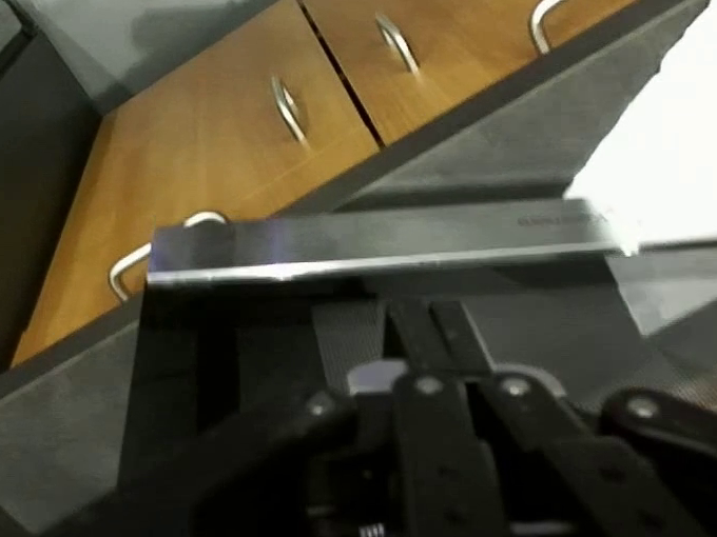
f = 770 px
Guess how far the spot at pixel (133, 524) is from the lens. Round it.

4 inches

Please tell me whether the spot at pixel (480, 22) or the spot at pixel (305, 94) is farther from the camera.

The spot at pixel (305, 94)

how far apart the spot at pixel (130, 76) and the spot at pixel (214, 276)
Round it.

40 inches

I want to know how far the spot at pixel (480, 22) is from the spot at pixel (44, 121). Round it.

25 inches

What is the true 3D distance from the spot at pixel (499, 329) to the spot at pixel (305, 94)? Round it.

19 inches

